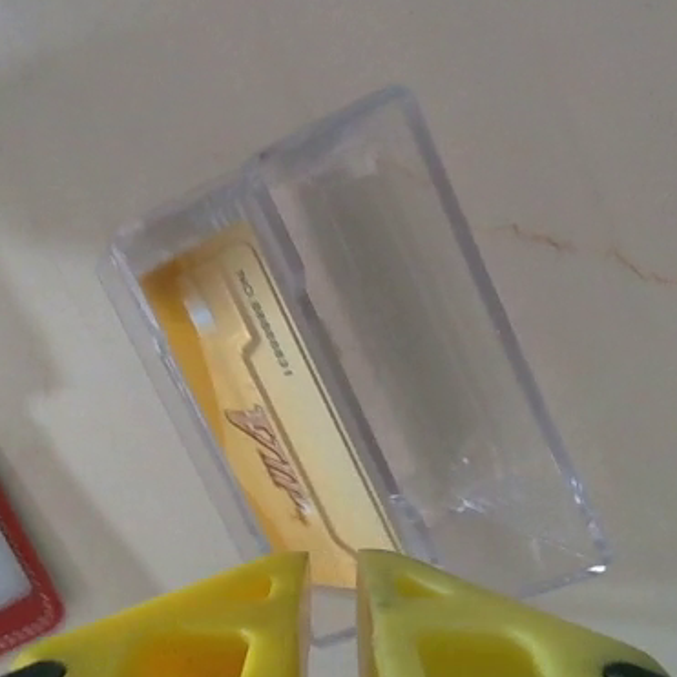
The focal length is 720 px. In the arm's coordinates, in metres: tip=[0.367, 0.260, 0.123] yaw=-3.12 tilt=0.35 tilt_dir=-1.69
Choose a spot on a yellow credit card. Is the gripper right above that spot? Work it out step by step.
Yellow credit card: pixel (265, 422)
Where the gripper would land: (319, 454)
Offset right in the picture: about -0.012 m
Offset up in the picture: about 0.003 m
Picture right, in the arm's axes = (cos(yaw), sin(yaw)) = (cos(-3.12), sin(-3.12)) = (-1.000, -0.022)
Picture up, in the arm's axes = (-sin(yaw), cos(yaw)) = (0.022, -1.000)
Move = offset right * picture right + offset up * picture up = -0.012 * (-1.000, -0.022) + 0.003 * (0.022, -1.000) = (0.012, -0.003) m
Goal = tip + move = (0.367, 0.260) + (0.012, -0.003) = (0.379, 0.257) m
Distance to move = sqrt(0.012^2 + (-0.003)^2) = 0.012 m
Lined up (within 0.02 m)? 0.012 < 0.02, so yes
